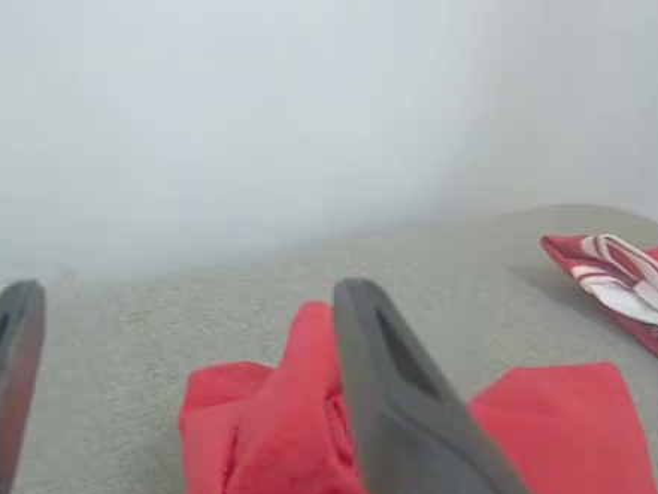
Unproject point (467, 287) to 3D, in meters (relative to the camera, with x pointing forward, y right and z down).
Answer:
(0.490, 0.086, 0.026)

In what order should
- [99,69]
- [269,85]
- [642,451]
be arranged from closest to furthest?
1. [642,451]
2. [99,69]
3. [269,85]

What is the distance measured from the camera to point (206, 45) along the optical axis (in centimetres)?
50.7

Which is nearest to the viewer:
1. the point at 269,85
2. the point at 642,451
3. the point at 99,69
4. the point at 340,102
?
the point at 642,451

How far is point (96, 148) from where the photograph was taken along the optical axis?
0.491m

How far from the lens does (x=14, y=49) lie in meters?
0.421

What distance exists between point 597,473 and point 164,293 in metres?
0.236

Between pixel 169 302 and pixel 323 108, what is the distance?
0.269m

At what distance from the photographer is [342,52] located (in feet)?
1.937

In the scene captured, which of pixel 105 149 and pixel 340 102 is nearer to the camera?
pixel 105 149

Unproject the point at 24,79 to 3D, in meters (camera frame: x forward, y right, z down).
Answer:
(0.434, -0.191, -0.107)

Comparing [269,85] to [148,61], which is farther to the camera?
[269,85]

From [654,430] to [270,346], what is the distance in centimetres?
20.2

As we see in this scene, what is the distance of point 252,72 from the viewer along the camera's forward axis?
544 mm

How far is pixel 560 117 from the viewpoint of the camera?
0.811 metres

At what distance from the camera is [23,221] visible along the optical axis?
482 millimetres

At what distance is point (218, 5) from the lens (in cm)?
49.7

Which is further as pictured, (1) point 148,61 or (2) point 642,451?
(1) point 148,61

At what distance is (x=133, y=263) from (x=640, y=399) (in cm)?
35.8

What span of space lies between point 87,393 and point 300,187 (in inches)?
14.09

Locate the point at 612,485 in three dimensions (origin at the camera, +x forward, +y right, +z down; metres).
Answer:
(0.264, 0.095, 0.082)

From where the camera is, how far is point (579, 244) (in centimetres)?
49.7

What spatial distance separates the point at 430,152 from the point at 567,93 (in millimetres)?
180
